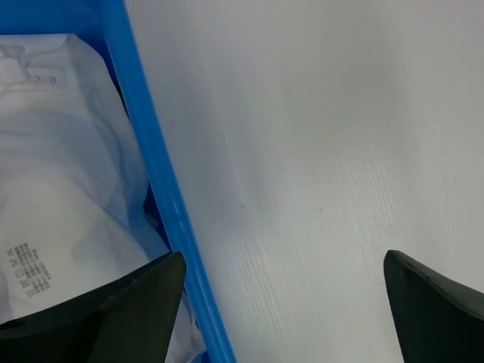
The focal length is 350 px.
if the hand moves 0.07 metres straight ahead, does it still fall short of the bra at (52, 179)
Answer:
yes
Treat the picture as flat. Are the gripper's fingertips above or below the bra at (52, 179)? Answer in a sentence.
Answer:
The gripper's fingertips appear below the bra at (52, 179) in the picture.
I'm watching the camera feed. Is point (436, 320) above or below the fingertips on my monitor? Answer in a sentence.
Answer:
Point (436, 320) appears below the fingertips in the 2D image.
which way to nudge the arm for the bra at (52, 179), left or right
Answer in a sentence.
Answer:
Relative to the gripper, the bra at (52, 179) is on the left.
